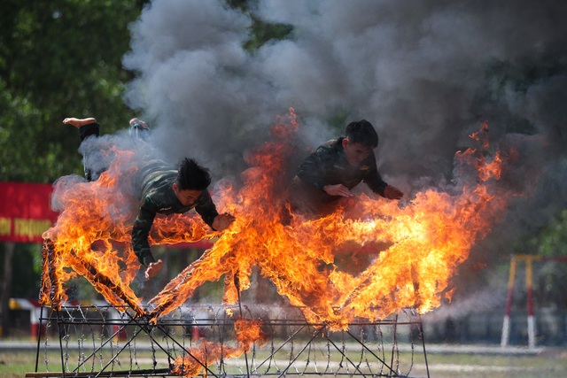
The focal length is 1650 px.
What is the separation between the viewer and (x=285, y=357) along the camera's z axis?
3212 centimetres

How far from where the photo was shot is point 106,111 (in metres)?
49.2

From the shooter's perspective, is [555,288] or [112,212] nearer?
[112,212]

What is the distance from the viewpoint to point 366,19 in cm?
2239

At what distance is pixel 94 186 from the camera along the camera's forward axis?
18.1 m

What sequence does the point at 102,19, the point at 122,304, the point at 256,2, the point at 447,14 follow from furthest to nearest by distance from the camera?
the point at 102,19
the point at 256,2
the point at 447,14
the point at 122,304

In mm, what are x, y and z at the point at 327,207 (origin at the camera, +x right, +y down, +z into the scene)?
(517, 219, 19391)

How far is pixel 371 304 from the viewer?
1808 cm

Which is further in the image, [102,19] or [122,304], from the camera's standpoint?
[102,19]

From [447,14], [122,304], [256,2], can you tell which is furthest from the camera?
[256,2]

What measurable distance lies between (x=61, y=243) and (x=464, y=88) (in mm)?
7818

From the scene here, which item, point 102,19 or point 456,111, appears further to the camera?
point 102,19

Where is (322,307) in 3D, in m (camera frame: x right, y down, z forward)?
(0.41, 1.25, 17.31)

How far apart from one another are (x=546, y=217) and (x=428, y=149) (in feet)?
19.1

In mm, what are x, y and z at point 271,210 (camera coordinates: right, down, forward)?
(-131, 234, 18078)

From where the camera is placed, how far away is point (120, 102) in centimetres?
4922

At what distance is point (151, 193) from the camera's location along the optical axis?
16516 millimetres

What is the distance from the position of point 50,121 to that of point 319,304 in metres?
33.8

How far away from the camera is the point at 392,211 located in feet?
64.9

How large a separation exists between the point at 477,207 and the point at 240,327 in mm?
3347

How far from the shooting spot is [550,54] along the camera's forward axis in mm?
20875

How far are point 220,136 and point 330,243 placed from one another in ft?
20.2

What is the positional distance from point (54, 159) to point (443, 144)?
2858 centimetres
